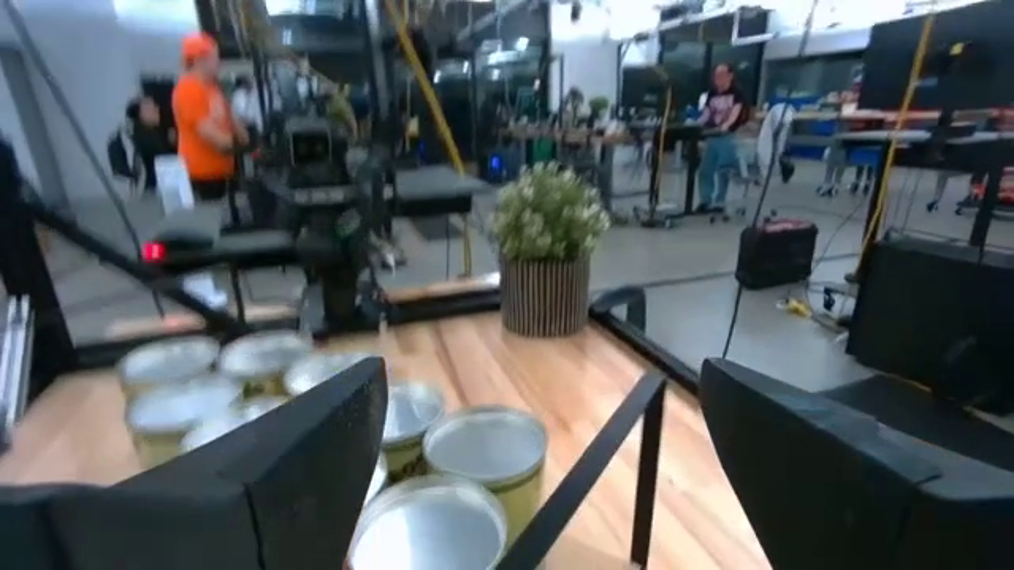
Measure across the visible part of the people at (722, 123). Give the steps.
Physical span ≈ 120.1 cm
Opposite edges: (706, 211), (732, 71)
Span in pixels = √((732 − 706)² + (211 − 71)²) = 142 px
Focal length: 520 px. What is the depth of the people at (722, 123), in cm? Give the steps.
Depth = focal length × physical span ÷ span in pixels = 520 × 120.1 ÷ 142 = 439.8 cm
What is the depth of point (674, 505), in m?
0.425
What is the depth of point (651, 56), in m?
4.383
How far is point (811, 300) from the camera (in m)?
3.062
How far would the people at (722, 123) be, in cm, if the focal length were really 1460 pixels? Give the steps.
Depth = focal length × physical span ÷ span in pixels = 1460 × 120.1 ÷ 142 = 1234.8 cm
